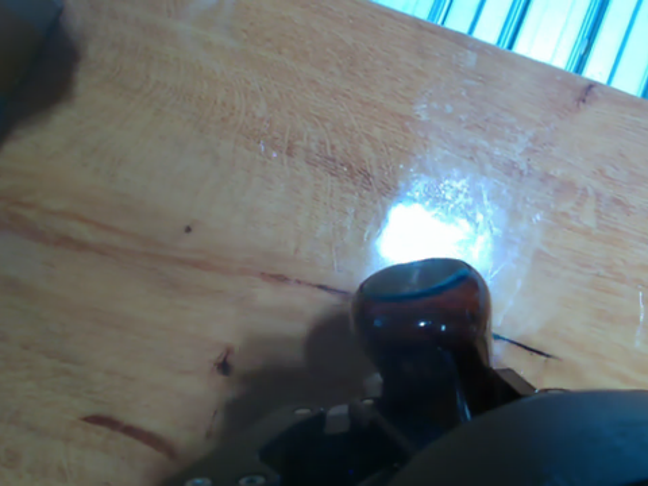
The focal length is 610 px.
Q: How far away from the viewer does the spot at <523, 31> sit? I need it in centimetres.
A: Depth: 37.8 cm.
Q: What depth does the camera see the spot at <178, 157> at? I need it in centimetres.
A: Looks like 38.3 cm.
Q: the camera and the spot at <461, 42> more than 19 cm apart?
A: Yes.
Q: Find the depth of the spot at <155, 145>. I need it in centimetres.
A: 38.5 cm, roughly.
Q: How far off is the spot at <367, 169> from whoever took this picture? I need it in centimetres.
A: Depth: 37.6 cm.
